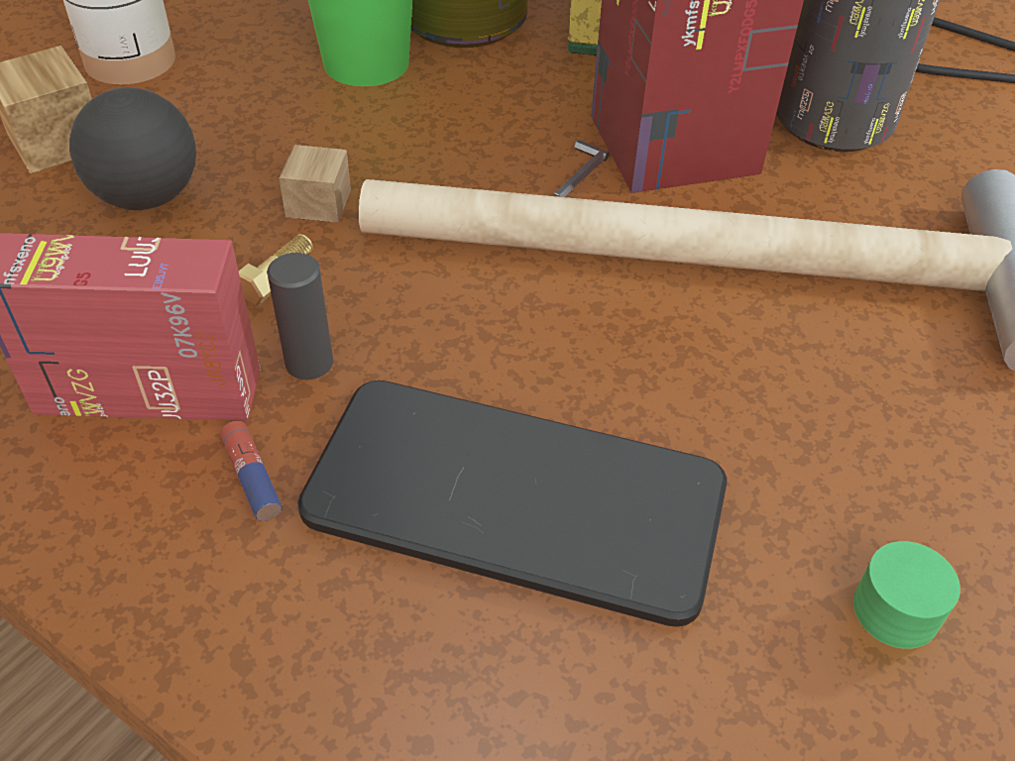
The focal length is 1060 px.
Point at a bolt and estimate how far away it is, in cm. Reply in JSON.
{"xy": [258, 275], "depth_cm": 46.3}
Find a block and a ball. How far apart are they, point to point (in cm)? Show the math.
Block: at (315, 183), depth ≈ 49.5 cm
Ball: at (132, 149), depth ≈ 47.5 cm
Difference across the image ≈ 8.0 cm
Depth difference = 49.5 - 47.5 = 2.0 cm
Distance = √(difference across the image² + depth difference²) = √(8.0² + 2.0²) = 8.2 cm
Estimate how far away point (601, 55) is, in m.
0.54
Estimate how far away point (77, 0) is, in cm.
55.4
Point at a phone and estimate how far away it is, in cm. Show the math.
Location: (520, 500)
Edges: (326, 445), (713, 548)
Apparent size = √((713 - 326)² + (548 - 445)²) = 400 px
Actual size ≈ 15.1 cm
Depth = focal length × actual size / apparent size = 1060 × 15.1 / 400 = 40.0 cm
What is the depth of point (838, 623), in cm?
37.1
